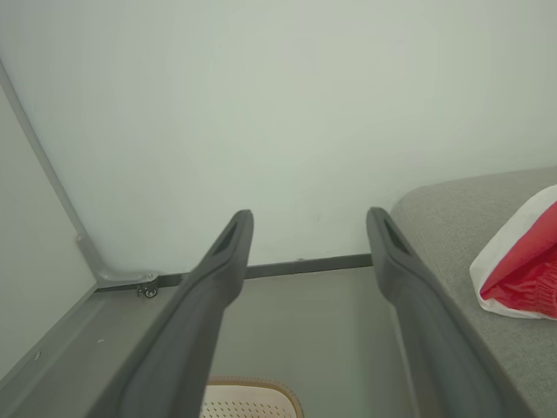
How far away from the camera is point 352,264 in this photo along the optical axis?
2.938ft

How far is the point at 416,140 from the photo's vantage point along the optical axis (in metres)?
0.718

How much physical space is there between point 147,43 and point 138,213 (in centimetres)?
47.8

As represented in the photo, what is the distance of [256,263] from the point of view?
94.9 cm

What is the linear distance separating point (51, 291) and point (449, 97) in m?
1.180

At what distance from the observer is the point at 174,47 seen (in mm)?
723

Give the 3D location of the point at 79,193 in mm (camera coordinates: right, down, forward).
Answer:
(-623, -47, 934)

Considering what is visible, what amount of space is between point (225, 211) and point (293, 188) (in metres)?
0.217

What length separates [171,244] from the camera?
3.159 ft

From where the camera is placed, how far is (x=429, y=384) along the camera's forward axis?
5.7 cm

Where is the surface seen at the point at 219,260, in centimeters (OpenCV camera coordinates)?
(-1.8, 1.6, 8.7)

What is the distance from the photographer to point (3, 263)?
73.0 centimetres

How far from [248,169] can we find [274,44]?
1.004 feet

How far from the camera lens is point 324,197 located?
0.821 m

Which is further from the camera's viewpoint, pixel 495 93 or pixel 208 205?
pixel 208 205

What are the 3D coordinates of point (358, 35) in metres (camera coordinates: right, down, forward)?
(0.178, -0.379, 0.641)

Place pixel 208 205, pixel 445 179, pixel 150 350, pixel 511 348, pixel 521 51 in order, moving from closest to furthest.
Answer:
1. pixel 150 350
2. pixel 511 348
3. pixel 521 51
4. pixel 445 179
5. pixel 208 205

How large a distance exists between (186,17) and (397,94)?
517 mm

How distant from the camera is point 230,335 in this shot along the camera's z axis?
2.520 ft

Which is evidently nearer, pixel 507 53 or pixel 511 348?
pixel 511 348

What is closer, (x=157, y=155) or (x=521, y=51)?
(x=521, y=51)

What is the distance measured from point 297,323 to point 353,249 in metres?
0.287

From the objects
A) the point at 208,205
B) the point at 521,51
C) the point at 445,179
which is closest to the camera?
the point at 521,51
